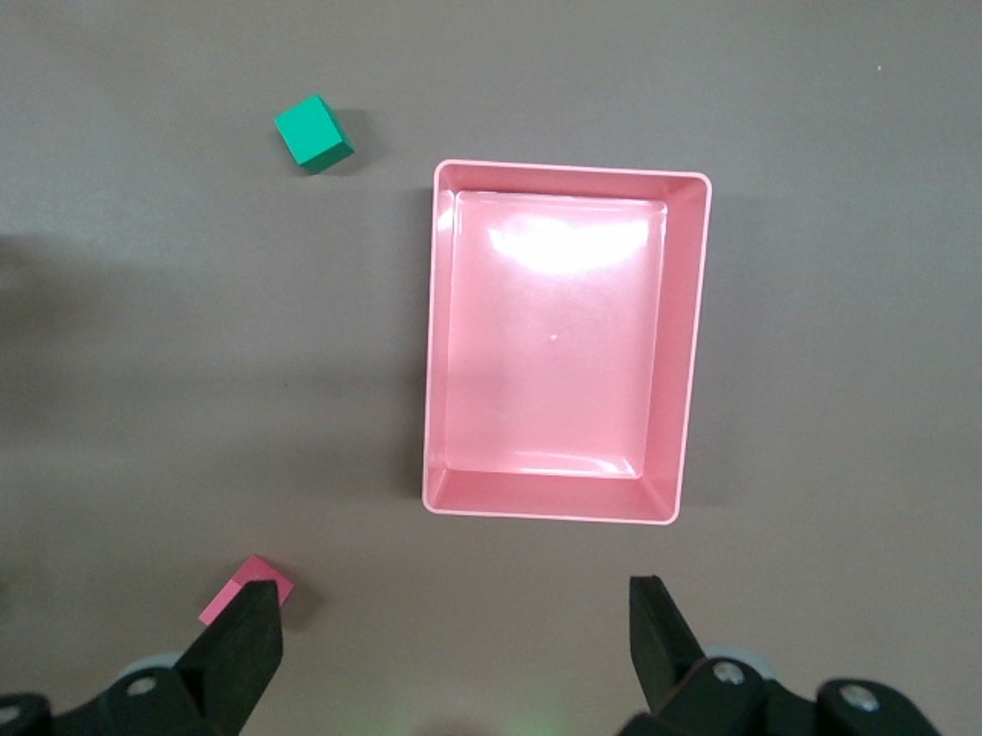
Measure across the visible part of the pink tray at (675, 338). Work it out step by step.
Physical span ≈ 32.4 cm
Edge pixels: (555, 519), (573, 167)
Apparent span = √((573 − 555)² + (519 − 167)²) = 352 px
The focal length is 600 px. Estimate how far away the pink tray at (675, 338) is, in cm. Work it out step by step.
Depth = focal length × physical span ÷ apparent span = 600 × 32.4 ÷ 352 = 55.2 cm
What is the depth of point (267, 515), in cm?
66.5
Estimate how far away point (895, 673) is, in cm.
68.3
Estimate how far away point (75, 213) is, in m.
0.617
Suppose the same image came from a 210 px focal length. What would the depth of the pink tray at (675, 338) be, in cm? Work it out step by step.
Depth = focal length × physical span ÷ apparent span = 210 × 32.4 ÷ 352 = 19.3 cm
